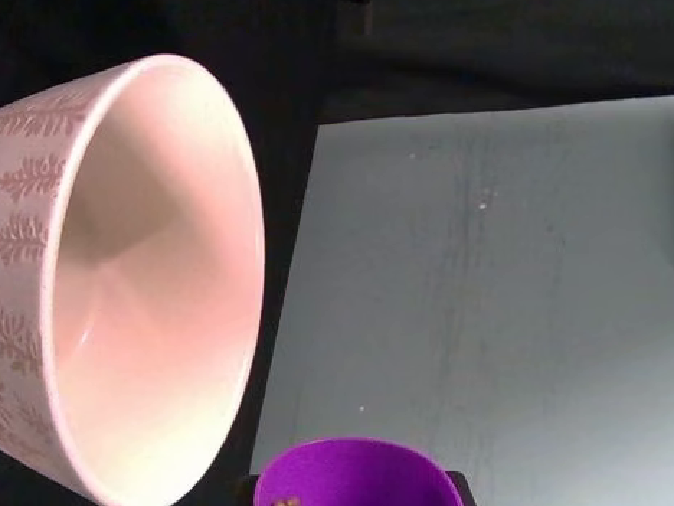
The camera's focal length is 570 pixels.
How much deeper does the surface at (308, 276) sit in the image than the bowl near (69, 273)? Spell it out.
Twenty-five inches.

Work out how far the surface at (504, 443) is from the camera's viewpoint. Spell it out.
Twenty-eight inches.

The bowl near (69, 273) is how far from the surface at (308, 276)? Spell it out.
Twenty-five inches.

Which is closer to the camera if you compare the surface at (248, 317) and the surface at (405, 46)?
The surface at (248, 317).

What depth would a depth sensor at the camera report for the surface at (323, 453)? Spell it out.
Six inches.

